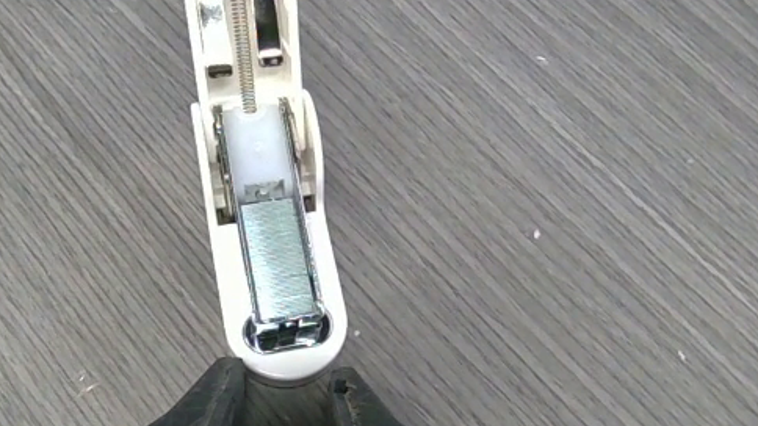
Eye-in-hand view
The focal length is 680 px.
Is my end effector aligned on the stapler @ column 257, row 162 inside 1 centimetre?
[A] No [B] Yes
[A]
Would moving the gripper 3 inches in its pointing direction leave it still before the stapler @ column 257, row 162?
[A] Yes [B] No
[B]
